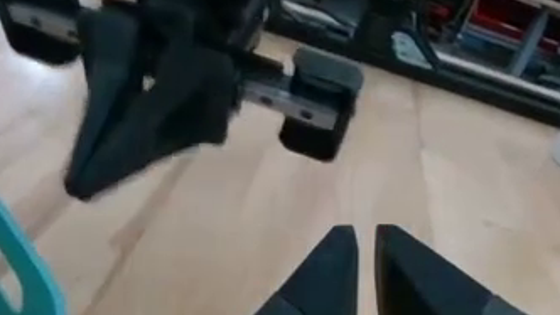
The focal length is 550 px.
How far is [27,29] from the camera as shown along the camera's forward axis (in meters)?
0.280

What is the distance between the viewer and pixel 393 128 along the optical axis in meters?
0.543

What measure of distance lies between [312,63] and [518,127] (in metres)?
0.496

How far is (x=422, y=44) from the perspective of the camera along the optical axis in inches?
27.35

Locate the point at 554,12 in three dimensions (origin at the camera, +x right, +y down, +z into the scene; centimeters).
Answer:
(145.9, -77.2, 281.6)

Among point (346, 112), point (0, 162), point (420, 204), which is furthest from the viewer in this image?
point (420, 204)

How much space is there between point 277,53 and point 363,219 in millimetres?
306

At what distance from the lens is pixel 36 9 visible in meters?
0.267

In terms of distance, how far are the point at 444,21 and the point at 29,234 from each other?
143.71 inches

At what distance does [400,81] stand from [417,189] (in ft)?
0.827

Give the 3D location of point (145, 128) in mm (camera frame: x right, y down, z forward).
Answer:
(-55, -12, 228)

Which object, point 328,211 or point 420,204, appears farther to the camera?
point 420,204

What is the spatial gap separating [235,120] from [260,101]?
20.8cm

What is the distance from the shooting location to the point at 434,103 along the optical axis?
0.638 meters

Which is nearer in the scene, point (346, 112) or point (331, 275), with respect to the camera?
point (331, 275)

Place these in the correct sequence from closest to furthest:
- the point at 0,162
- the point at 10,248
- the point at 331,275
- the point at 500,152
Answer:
the point at 331,275 < the point at 10,248 < the point at 0,162 < the point at 500,152

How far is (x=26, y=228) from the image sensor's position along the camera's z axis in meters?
0.299

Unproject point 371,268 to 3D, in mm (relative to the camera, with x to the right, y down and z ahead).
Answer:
(59, 71, 347)

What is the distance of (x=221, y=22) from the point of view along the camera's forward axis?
25.1 cm

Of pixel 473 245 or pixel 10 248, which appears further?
pixel 473 245

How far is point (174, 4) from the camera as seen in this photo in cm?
24.6

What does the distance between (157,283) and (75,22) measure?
137 mm

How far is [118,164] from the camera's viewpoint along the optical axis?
0.223 metres
